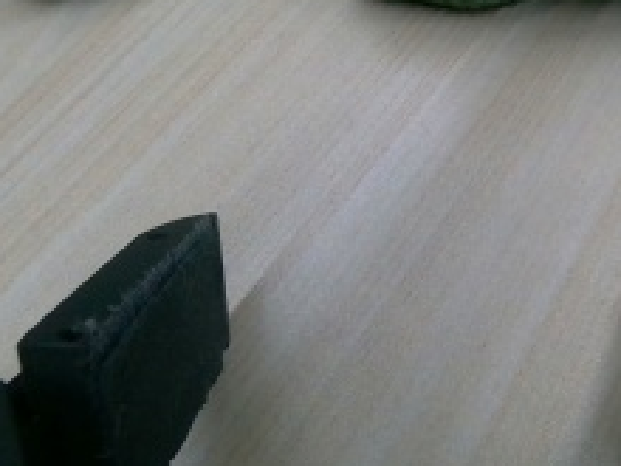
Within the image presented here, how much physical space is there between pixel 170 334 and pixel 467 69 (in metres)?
0.084

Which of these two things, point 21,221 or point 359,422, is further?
point 21,221

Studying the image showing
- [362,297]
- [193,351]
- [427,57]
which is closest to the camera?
[193,351]

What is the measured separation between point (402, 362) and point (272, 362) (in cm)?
2.1

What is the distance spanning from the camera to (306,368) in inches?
4.06

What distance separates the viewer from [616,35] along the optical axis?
0.408 ft

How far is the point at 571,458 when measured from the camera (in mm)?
90

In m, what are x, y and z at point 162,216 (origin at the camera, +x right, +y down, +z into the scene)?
(-0.027, -0.003, 0.120)

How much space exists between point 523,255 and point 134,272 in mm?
66

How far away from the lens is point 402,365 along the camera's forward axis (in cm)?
10.1

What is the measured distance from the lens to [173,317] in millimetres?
77

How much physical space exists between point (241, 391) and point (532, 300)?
0.051m

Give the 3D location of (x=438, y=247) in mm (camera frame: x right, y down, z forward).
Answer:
(23, 3, 109)

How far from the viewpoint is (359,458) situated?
3.75 inches

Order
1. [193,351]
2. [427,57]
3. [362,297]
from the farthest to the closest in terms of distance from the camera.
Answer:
1. [427,57]
2. [362,297]
3. [193,351]

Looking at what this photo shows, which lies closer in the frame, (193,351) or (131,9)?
(193,351)

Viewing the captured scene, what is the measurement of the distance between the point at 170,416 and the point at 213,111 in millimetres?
71

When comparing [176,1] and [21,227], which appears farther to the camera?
[176,1]

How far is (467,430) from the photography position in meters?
0.095

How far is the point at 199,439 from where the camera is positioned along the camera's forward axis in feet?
0.330

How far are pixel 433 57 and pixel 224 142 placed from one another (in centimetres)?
4.7

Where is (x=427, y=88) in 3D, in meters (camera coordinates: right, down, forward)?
(0.024, -0.030, 0.125)

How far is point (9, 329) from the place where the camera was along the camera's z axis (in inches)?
4.48
